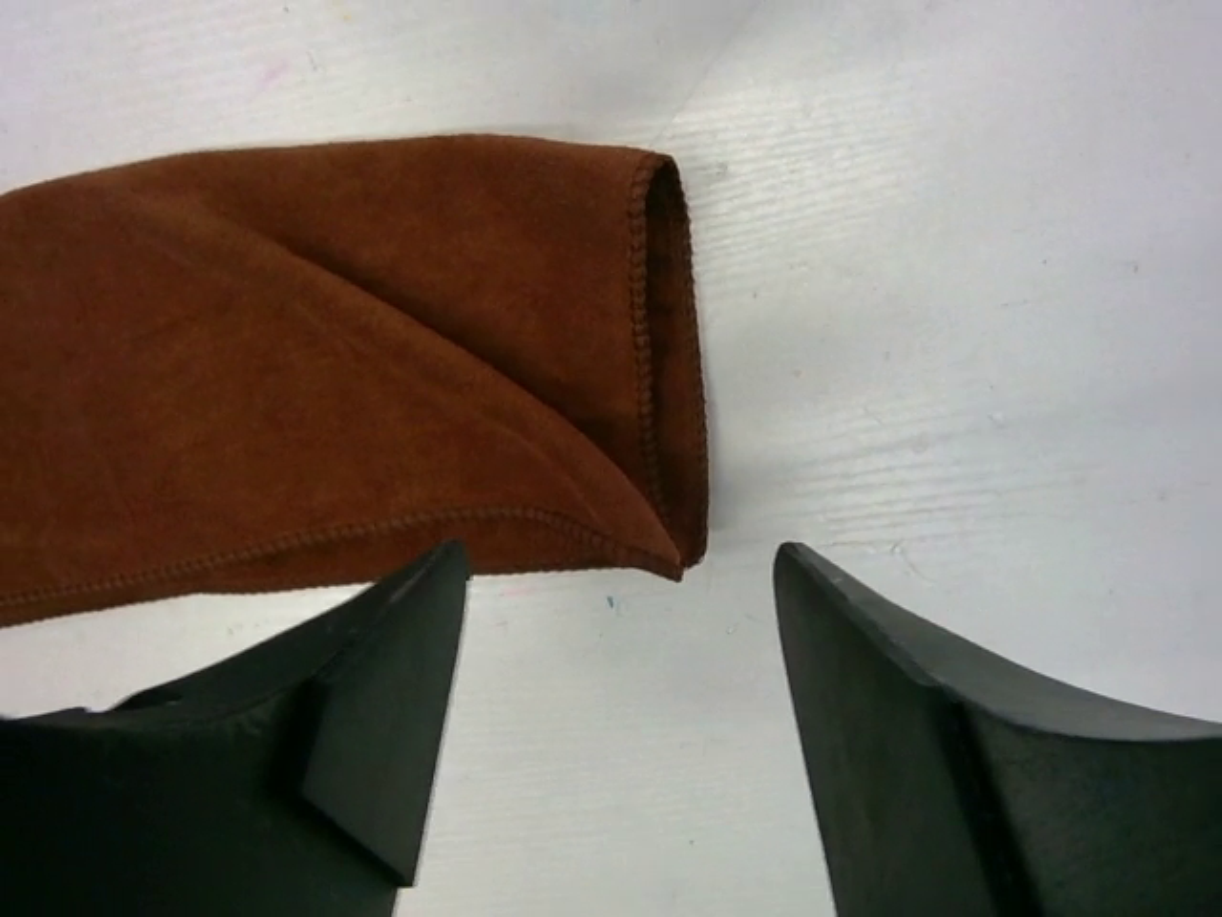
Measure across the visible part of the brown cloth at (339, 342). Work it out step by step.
Actual size: about 14.7 cm
Edge pixels: (326, 146), (356, 581)
Apparent size = sqrt((356 - 326)^2 + (581 - 146)^2) = 436 px
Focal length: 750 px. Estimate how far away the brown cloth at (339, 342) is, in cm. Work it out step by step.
Distance = focal length * actual size / apparent size = 750 * 14.7 / 436 = 25.3 cm
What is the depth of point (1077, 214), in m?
0.217
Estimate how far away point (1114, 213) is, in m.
0.215
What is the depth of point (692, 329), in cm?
23.6
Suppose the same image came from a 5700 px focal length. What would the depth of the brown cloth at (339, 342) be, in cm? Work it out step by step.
Distance = focal length * actual size / apparent size = 5700 * 14.7 / 436 = 192.2 cm
